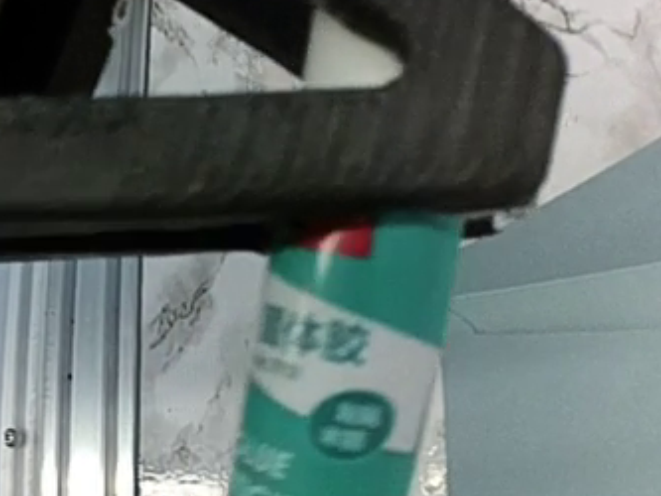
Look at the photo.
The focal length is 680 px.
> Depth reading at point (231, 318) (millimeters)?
313 mm.
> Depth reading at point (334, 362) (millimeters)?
63 mm.
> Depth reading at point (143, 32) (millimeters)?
384 mm.
